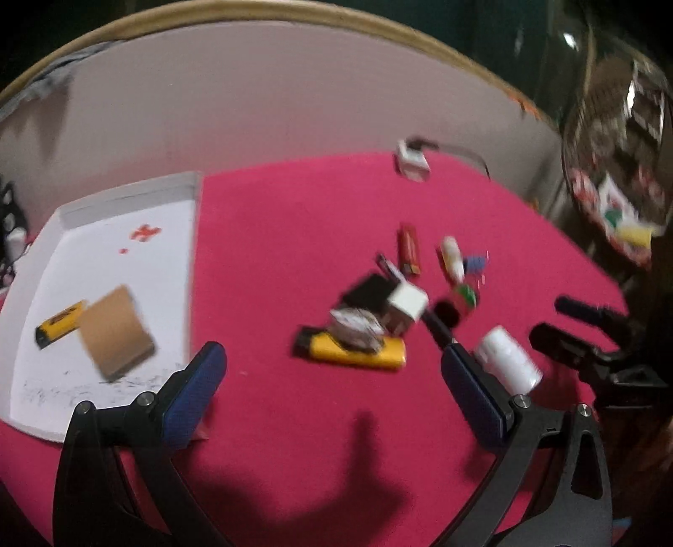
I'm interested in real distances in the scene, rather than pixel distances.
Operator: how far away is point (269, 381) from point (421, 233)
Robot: roughly 9.4 in
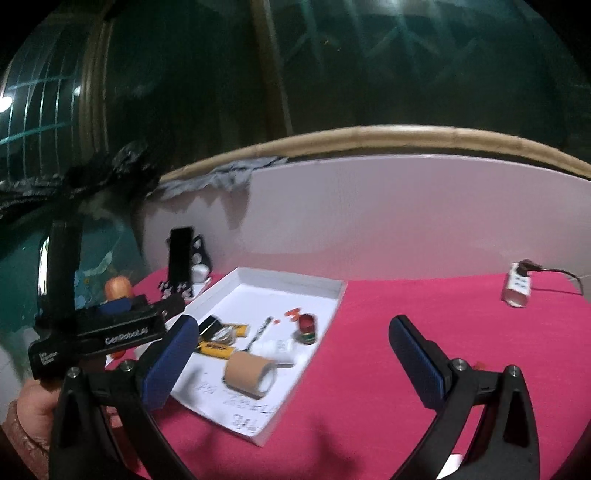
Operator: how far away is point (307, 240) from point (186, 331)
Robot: roughly 15.1 in
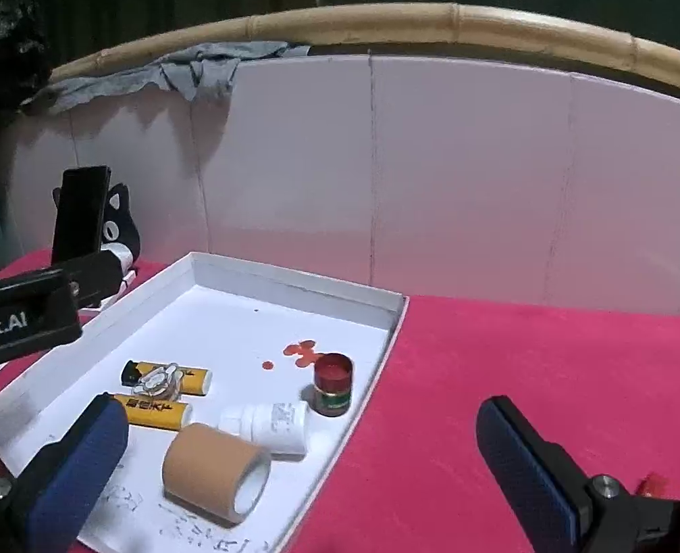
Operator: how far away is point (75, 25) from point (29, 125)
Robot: roughly 9.8 in
